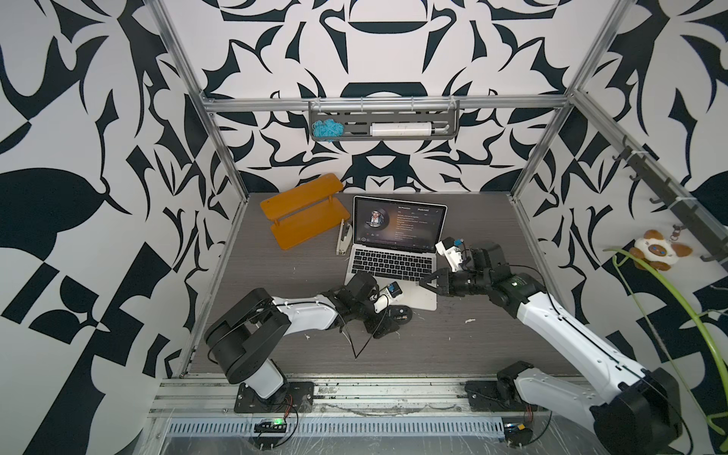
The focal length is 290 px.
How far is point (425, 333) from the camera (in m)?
0.861
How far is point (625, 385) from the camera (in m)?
0.406
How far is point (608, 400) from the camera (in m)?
0.423
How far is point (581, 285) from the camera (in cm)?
90.5
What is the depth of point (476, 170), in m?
1.174
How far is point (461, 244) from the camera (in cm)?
71.9
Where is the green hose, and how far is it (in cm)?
(625, 253), 68.6 cm
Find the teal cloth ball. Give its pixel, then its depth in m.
(330, 130), 0.921 m
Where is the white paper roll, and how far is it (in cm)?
(416, 131), 91.5 cm
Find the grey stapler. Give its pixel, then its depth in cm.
(345, 230), 107.6 cm
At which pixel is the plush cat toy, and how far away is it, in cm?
(656, 249), 61.2 cm
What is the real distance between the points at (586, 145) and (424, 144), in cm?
50.2
